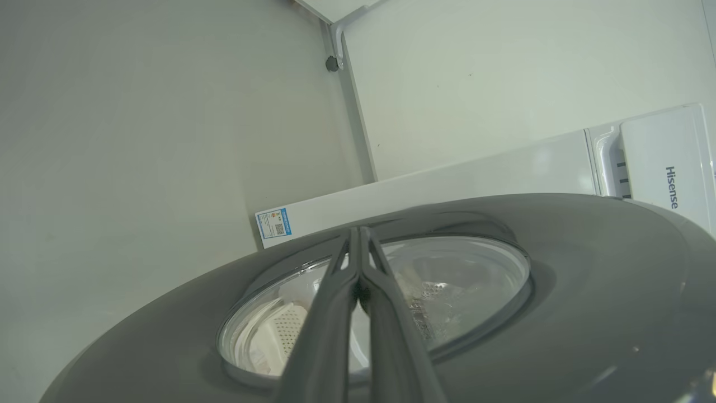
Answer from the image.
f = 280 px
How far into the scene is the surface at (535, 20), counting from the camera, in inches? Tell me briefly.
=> Estimated at 35.9 inches.
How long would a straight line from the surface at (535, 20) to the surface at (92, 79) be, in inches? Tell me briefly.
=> roughly 49.3 inches
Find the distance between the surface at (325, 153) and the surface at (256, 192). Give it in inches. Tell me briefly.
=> ~15.6 inches
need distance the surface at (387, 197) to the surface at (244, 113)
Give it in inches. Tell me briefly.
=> Roughly 20.4 inches in a straight line.
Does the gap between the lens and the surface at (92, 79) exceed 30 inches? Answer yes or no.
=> No.
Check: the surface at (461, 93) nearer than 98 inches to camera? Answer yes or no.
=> Yes.
